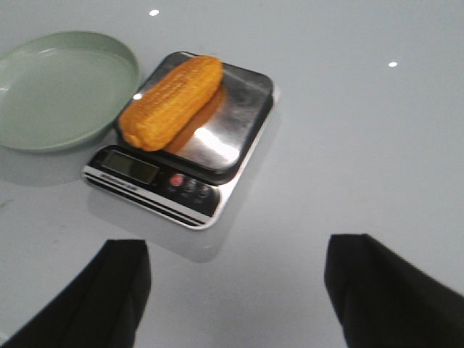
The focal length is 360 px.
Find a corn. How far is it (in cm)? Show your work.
Pixel: (150, 122)
Edges: (156, 85), (190, 118)
Apparent size = sqrt((190 - 156)^2 + (118 - 85)^2) = 47 px
Real size: about 4.5 cm
Depth = focal length * real size / apparent size = 360 * 4.5 / 47 = 34.5 cm
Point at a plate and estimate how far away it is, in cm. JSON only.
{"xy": [68, 83], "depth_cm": 44.9}
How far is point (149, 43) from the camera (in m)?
0.501
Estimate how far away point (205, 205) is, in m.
0.326
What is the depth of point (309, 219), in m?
0.343
